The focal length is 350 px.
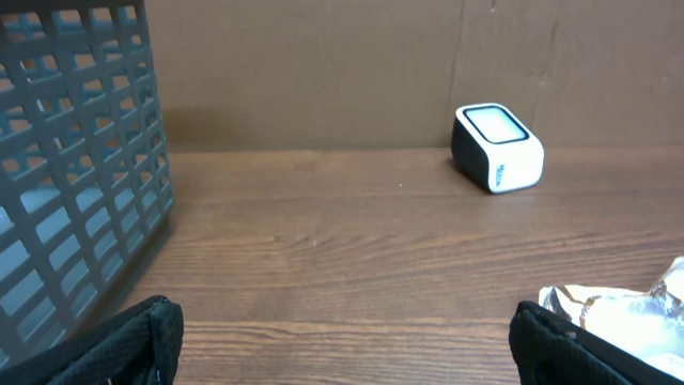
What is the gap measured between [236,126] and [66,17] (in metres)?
0.386

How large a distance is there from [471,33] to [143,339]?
0.586 meters

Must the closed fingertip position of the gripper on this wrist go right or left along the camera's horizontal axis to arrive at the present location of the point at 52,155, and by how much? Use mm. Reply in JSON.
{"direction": "left", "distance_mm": 187}

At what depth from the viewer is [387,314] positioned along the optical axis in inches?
11.97

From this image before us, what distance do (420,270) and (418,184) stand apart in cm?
18.1

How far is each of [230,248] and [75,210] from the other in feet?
0.544

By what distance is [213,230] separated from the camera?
42.0cm

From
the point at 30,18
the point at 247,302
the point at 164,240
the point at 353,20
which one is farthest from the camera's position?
the point at 353,20

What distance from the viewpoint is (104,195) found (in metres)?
0.272

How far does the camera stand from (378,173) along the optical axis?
540 millimetres

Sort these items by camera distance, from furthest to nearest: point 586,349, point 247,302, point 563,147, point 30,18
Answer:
point 563,147
point 247,302
point 30,18
point 586,349

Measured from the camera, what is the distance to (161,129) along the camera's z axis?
1.185 ft

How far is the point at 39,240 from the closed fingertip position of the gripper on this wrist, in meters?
0.227

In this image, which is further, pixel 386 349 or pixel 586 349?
pixel 386 349

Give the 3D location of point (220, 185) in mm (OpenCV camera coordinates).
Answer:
(-184, -12, 519)

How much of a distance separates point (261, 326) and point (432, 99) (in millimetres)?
456

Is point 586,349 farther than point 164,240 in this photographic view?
No

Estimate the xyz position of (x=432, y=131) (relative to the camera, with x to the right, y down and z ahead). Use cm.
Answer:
(15.7, -11.1, 61.4)

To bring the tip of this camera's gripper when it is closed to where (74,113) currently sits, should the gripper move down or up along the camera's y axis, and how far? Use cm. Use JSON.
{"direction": "up", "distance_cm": 8.9}

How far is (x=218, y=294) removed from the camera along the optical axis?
12.96 inches

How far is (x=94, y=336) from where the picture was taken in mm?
68

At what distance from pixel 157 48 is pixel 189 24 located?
73mm

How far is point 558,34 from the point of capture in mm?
527

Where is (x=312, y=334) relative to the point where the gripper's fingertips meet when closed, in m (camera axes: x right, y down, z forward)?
(-0.025, 0.083, 0.193)

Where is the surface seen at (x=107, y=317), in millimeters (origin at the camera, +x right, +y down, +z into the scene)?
(-204, 106, 297)

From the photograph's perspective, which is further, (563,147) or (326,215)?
(563,147)

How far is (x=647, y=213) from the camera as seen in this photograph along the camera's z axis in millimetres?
427
